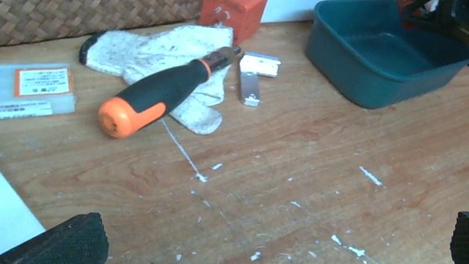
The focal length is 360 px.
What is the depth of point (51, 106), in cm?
29.9
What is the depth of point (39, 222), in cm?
22.8
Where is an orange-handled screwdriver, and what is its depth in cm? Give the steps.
Position in the image: (159, 97)
Endpoints: (161, 71), (179, 104)
Size in the image = √((179 − 161)² + (104 − 71)²) = 38 px
True size ≈ 3.4 cm
Depth = focal length × true size / size in the image = 360 × 3.4 / 38 = 32.2 cm
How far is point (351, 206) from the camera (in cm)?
33.4
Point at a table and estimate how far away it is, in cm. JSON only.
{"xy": [345, 181], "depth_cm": 35.4}
